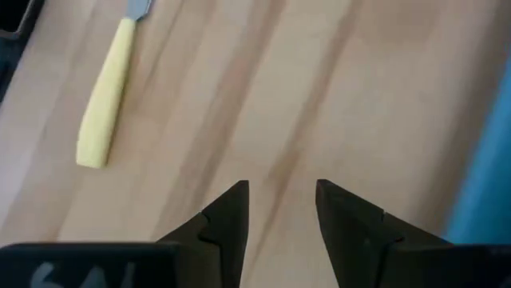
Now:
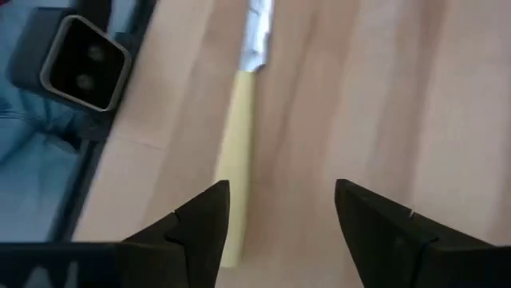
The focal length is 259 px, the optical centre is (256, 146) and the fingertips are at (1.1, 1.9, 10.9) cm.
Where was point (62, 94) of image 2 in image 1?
out of view
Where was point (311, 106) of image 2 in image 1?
[176, 54]
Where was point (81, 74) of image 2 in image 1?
out of view
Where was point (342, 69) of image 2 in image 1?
[205, 28]
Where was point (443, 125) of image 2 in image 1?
[266, 85]
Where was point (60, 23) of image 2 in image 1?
out of view
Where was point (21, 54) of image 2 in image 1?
out of view
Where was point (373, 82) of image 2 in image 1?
[225, 42]
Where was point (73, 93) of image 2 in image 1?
out of view
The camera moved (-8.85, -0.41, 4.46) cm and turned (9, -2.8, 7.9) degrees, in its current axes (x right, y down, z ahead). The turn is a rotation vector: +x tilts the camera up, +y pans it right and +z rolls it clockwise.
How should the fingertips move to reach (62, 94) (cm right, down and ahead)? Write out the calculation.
Match in image 1: out of view, so can't triangulate
Depth ≈ 14.0 cm
Right of the camera ≈ -10.7 cm
Down from the camera ≈ -2.9 cm
From the fingertips = (right, down, depth) − fingertips = (-10.7, -2.9, 14.0) − (1.1, 1.9, 10.9) = (-11.8, -4.8, 3.1) cm
Between the fingers? no
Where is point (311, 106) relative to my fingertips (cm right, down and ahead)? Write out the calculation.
Match in image 1: (176, 54)
Lens distortion: small
With the camera's turn undone = (176, 54) rotated by (-9, 2.8, -7.9) degrees = (184, 109)
Disparity in x = 184 − 311 = -127 px
Pixels from centre = 184 − 256 = -72 px
Depth = (focal length × move right − pixels from centre × move ahead) ÷ disparity = (259 × (-8.85) − (-72) × 4.46) ÷ (-127) = (-2292.15 − (-321.12)) ÷ (-127) = -1971.03 ÷ (-127) = 15.5 cm
Right of the camera = (x − centre x) × depth ÷ focal length = (311 − 256) × 15.5 ÷ 259 = 3.3 cm
Down from the camera = (y − centre y) × depth ÷ focal length = (106 − 146) × 15.5 ÷ 259 = -2.4 cm
From the fingertips = (right, down, depth) − fingertips = (3.3, -2.4, 15.5) − (1.1, 1.9, 10.9) = (2.2, -4.3, 4.6) cm
Between the fingers? no
